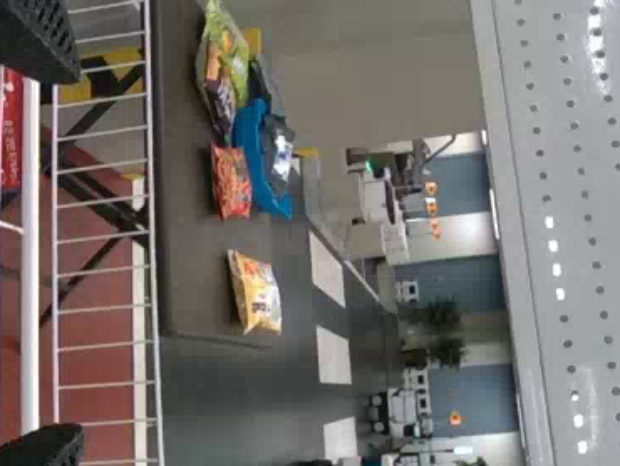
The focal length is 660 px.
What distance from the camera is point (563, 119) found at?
1.438ft

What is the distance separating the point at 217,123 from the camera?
1.525 m

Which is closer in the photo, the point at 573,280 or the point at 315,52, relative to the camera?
the point at 573,280

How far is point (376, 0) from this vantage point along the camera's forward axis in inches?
71.16

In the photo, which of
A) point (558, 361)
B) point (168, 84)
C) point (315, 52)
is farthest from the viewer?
point (315, 52)

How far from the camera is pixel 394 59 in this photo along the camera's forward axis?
1.913 metres

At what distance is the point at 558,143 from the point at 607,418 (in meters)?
0.181

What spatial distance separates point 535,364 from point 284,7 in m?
1.648

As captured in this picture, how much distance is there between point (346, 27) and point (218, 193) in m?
0.661

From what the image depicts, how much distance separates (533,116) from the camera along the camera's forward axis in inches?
17.44

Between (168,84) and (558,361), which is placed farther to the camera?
(168,84)

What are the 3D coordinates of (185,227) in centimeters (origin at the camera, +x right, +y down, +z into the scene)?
(-24.1, -1.1, 130.4)

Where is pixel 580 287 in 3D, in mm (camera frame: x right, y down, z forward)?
(174, 35, 415)

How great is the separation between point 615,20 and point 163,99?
988 millimetres

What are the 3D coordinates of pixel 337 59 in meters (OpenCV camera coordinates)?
(0.081, -0.496, 1.900)

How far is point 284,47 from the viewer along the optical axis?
186.6 cm

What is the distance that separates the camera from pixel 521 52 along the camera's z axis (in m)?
0.453

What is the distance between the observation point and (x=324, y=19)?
6.048ft

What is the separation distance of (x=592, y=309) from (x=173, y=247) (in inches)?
36.72

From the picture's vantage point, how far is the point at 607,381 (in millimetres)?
400

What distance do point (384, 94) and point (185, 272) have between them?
111.5cm

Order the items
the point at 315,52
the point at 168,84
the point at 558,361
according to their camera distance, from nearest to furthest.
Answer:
the point at 558,361 < the point at 168,84 < the point at 315,52
